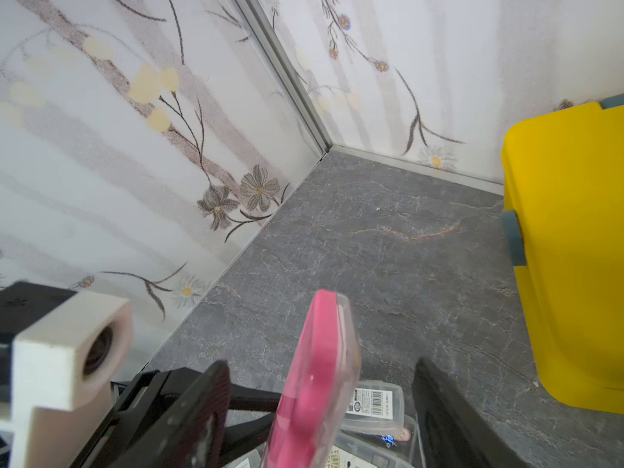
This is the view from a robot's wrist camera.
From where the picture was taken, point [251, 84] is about 56 cm away.
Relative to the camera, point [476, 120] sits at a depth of 36 cm.
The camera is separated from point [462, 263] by 36 cm.
